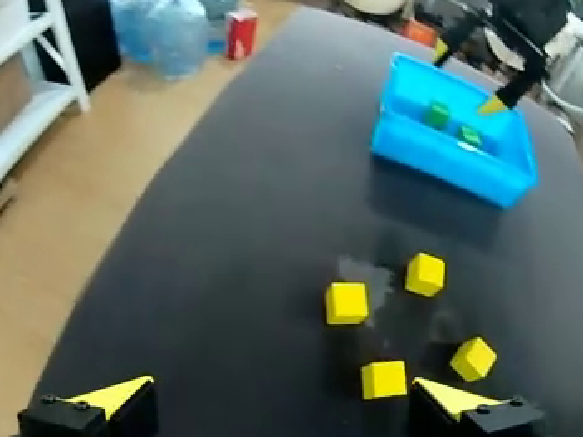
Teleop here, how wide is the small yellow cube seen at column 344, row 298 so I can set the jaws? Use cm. 3.7 centimetres
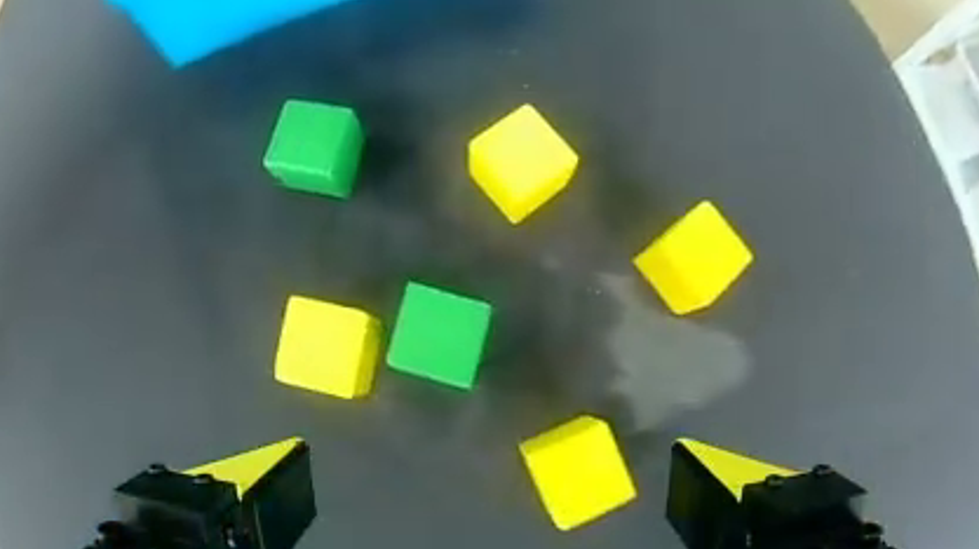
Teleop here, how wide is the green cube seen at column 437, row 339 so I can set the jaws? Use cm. 3.0 centimetres
